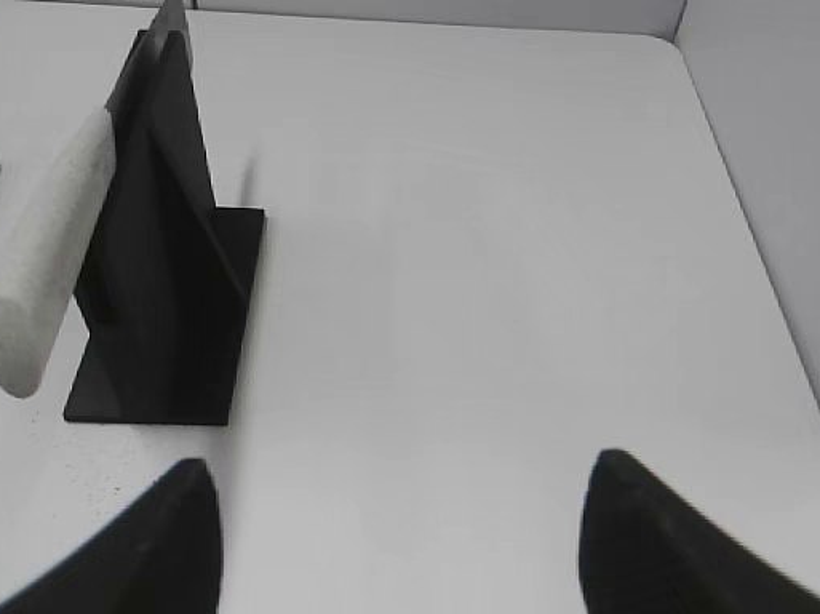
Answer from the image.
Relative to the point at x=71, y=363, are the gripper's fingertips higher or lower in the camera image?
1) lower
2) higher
1
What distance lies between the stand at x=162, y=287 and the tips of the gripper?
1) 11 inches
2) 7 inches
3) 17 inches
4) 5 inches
1
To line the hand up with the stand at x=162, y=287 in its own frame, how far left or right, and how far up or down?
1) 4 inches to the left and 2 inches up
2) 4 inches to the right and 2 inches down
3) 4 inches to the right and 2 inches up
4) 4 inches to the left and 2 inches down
4
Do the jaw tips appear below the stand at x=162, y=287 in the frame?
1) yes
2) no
1
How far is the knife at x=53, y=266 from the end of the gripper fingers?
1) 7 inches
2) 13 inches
1
